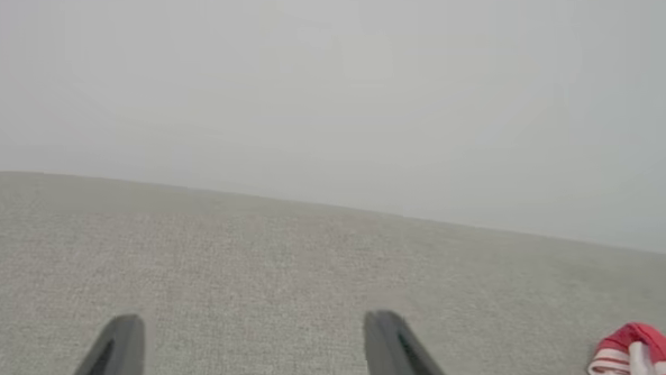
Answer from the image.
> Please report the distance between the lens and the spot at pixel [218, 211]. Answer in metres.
approximately 0.42 m
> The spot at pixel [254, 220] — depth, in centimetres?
approximately 41 cm
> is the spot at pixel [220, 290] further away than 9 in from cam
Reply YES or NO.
YES
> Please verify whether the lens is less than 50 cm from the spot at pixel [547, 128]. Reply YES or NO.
NO
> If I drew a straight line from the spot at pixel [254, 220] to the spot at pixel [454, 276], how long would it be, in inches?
approximately 6 in
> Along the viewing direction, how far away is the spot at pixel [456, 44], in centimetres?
approximately 62 cm
